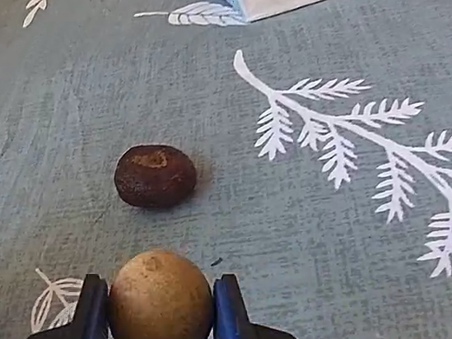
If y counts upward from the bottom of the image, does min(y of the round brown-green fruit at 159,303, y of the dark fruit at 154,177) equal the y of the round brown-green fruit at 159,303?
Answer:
yes
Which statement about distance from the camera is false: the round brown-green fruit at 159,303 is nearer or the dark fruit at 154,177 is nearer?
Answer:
the dark fruit is nearer
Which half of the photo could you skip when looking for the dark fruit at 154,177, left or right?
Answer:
right
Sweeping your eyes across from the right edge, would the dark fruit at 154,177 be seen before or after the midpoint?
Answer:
after
